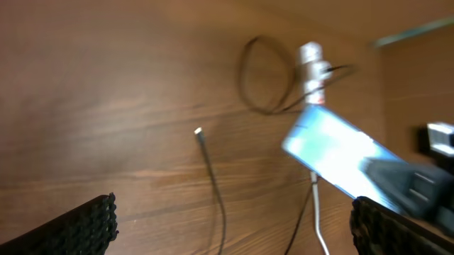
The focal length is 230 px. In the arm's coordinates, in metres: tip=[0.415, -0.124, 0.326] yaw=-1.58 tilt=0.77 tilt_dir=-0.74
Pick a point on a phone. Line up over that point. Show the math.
Phone: at (328, 144)
Spot straight below the gripper: (115, 163)
Offset right in the image ≈ 0.208 m
Offset up in the image ≈ 0.032 m
Image right, in the arm's axes = (cos(yaw), sin(yaw)) = (cos(-1.58), sin(-1.58)) = (-0.009, -1.000)
Image up, in the arm's axes = (-sin(yaw), cos(yaw)) = (1.000, -0.009)
Move = offset right * image right + offset up * image up = 0.208 * (-0.009, -1.000) + 0.032 * (1.000, -0.009) = (0.030, -0.208) m
Target = tip + move = (0.415, -0.124) + (0.030, -0.208) = (0.445, -0.332) m
Length of the move = sqrt(0.030^2 + (-0.208)^2) = 0.210 m
Already lined up (within 0.02 m)? 0.210 >= 0.02, so no
